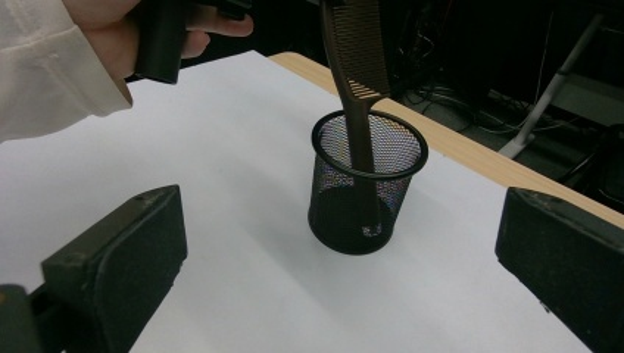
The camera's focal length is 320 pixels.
**Question:** What's the camera's distance to the spot at [406, 77]? No need to be exact.
**Answer:** 179 centimeters

**Question:** I'm trying to figure out if the spot at [565, 243] or the spot at [44, 253] is closer to the camera. Which?
**Answer:** The spot at [565, 243]

**Question:** depth of the cup at [368, 191]
No need to be exact.
**Answer:** 23 centimeters

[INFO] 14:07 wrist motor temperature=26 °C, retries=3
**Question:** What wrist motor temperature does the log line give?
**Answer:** 26 °C

**Question:** Which object lies further away from the lens, the spot at [197, 161] or the comb at [356, 59]?
**Answer:** The spot at [197, 161]

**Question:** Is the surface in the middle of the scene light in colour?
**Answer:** Yes, it is.

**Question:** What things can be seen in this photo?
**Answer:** A dark comb standing in a black mesh cup, a hand holding something black, a white-sleeved arm, dark gripper jaws, a table and some cables.

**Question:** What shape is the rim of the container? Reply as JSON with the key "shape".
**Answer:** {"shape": "round"}

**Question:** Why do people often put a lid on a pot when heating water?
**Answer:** The lid keeps heat in, so the water boils sooner.

